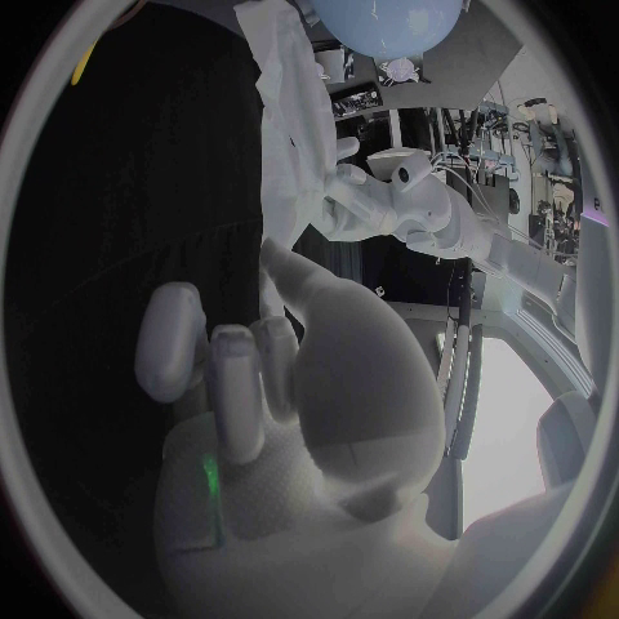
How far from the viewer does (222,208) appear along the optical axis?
520mm

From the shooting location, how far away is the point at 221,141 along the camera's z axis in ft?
1.50

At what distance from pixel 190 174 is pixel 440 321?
3.04 meters

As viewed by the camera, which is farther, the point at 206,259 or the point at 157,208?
the point at 206,259

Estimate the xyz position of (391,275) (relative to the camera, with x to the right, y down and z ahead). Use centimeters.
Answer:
(146.4, -46.0, 269.4)

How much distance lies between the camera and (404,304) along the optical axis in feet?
8.98

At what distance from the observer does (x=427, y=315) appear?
93.26 inches

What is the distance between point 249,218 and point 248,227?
3.1 centimetres

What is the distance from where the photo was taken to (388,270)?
2.67 m

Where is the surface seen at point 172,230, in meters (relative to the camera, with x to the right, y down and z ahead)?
(-0.368, -0.177, 0.381)

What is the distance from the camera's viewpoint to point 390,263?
261.5 cm

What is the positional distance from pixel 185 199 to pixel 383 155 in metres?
1.59

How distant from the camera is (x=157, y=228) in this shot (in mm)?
344

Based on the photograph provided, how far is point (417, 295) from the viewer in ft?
8.61

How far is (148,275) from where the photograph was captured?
0.34m

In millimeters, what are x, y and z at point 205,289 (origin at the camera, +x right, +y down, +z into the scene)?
(-316, -51, 502)

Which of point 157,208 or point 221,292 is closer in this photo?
point 157,208

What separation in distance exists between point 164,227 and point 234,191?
0.28 metres

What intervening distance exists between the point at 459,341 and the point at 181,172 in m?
0.96

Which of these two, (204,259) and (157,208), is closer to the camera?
(157,208)

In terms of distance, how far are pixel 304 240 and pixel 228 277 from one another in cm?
53.0
